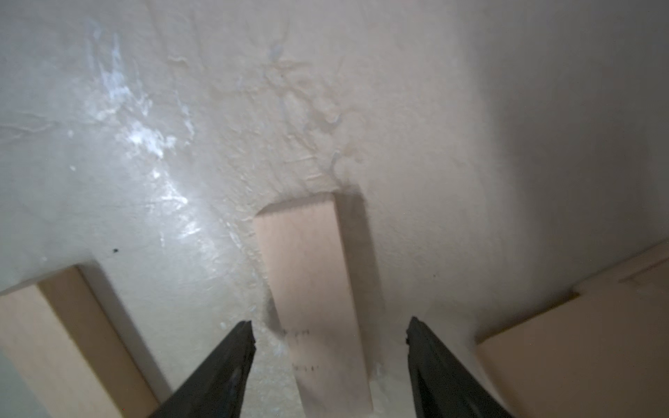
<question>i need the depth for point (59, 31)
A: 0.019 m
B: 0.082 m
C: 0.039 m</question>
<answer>B: 0.082 m</answer>
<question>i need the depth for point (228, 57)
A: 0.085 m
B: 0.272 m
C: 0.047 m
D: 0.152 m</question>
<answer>A: 0.085 m</answer>
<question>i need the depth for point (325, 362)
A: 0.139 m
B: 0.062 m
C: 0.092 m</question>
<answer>C: 0.092 m</answer>
